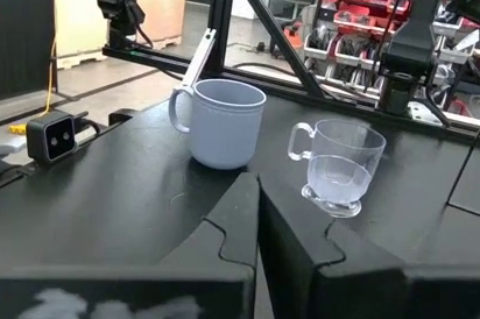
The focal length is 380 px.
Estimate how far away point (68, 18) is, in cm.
295.7
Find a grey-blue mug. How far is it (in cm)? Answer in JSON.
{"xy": [227, 123], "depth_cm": 42.0}
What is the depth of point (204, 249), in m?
0.06
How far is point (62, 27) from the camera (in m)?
2.94
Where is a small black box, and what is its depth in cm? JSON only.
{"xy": [55, 136], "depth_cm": 41.8}
